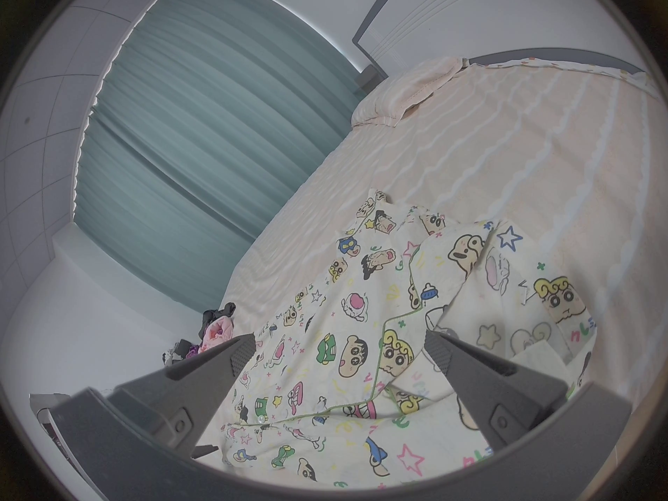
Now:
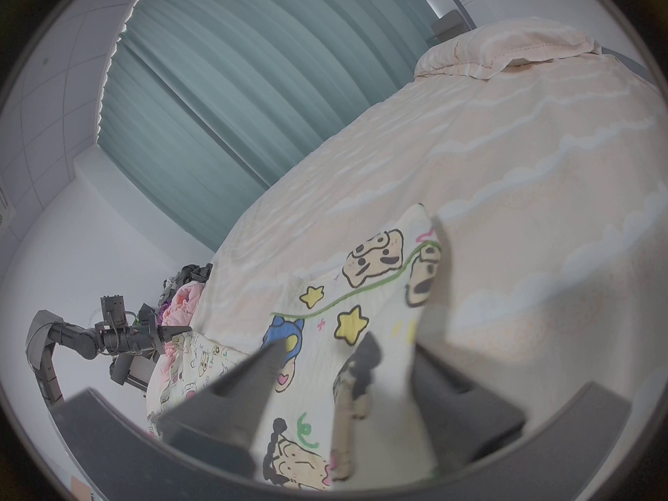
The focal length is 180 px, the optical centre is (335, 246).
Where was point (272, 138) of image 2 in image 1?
[249, 196]
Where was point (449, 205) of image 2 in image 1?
[385, 187]
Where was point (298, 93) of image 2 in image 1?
[265, 155]
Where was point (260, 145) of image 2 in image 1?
[239, 204]
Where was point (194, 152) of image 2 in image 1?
[177, 220]
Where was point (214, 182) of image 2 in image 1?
[199, 245]
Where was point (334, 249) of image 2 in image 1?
[349, 219]
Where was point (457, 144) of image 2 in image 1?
[383, 167]
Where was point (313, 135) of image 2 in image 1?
[283, 187]
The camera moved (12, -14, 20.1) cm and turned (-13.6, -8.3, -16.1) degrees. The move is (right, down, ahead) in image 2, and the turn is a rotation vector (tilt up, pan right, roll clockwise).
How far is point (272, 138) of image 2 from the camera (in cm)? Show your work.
Same point in image 1: (249, 196)
Lens distortion: too large to triangulate
Depth by eye ~ 119.8 cm
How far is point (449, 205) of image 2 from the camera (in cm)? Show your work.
Same point in image 1: (385, 187)
Lens distortion: too large to triangulate
Depth by eye ~ 11.8 cm
